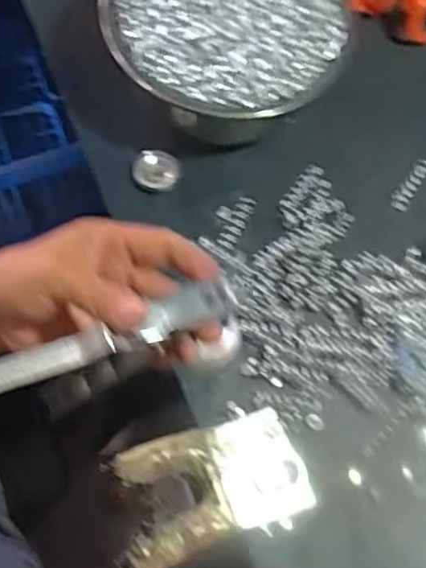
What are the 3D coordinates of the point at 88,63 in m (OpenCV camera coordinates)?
(-0.107, -0.182, 0.562)

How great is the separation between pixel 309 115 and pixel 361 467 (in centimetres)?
28.7

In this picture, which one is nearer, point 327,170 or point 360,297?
point 360,297

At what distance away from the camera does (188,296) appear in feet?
1.102

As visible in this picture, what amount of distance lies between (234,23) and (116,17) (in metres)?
0.093

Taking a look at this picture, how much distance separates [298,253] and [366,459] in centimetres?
16.7

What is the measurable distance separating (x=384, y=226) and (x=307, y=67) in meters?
0.137

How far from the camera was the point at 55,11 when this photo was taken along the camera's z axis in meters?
0.602

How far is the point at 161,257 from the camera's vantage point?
352 millimetres

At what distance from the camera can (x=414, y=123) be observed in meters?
0.575

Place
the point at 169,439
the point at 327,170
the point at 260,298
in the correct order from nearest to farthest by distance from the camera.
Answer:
the point at 169,439 → the point at 260,298 → the point at 327,170

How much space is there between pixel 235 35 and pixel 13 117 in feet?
1.274

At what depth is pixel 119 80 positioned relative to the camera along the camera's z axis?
1.804 feet

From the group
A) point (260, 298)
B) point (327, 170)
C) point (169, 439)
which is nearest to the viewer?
point (169, 439)

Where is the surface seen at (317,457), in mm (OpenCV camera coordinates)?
(76, 127, 441)

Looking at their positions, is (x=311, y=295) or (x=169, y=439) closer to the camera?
(x=169, y=439)

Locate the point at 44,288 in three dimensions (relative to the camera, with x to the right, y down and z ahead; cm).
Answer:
(-8.8, 0.4, 32.3)

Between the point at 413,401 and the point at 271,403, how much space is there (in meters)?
0.106

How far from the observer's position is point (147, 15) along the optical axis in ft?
1.658

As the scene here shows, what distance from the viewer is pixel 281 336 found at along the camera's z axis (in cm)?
47.4

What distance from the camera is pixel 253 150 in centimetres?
54.1

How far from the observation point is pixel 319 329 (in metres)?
0.477
